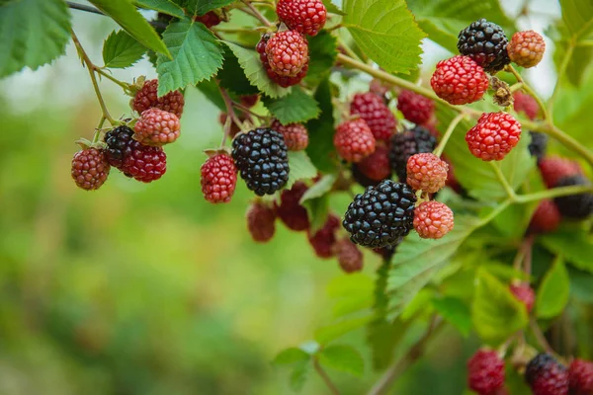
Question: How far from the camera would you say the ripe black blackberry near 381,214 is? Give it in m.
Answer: about 0.276 m

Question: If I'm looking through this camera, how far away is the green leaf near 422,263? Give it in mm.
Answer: about 346 mm

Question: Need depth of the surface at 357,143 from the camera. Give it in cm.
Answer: about 31.9 cm

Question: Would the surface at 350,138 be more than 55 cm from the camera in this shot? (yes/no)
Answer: no

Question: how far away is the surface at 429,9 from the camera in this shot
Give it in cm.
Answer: about 35.7 cm

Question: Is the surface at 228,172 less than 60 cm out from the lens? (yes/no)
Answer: yes

